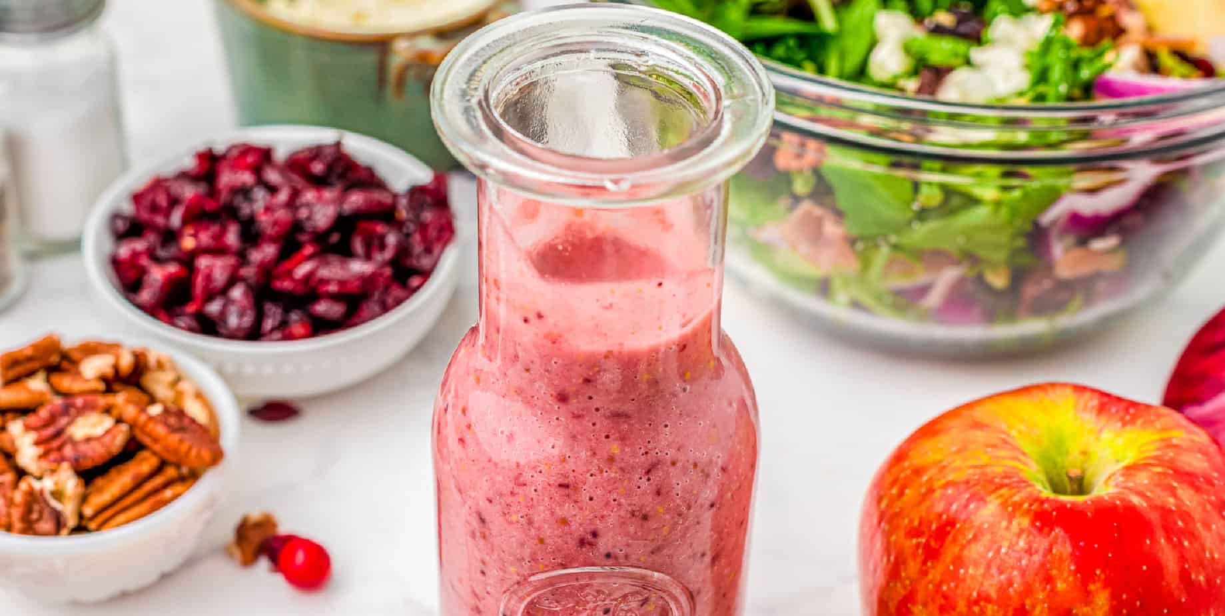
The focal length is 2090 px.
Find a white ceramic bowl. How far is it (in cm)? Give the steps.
Location: (284, 355)
Opposite edges: (82, 241), (439, 315)
Size in pixels = sqrt((439 - 82)**2 + (315 - 241)**2) = 365 px
Real size ~ 10.9 cm
Depth = focal length * real size / size in pixels = 2090 * 10.9 / 365 = 62.4 cm
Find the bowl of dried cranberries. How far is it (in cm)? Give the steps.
Location: (281, 255)
Opposite edges: (82, 248), (457, 263)
Size in pixels = sqrt((457 - 82)**2 + (263 - 248)**2) = 375 px
Real size ~ 11.6 cm
Depth = focal length * real size / size in pixels = 2090 * 11.6 / 375 = 64.7 cm
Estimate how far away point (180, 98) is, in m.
0.772
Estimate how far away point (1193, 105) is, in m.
0.588
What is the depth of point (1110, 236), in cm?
62.2
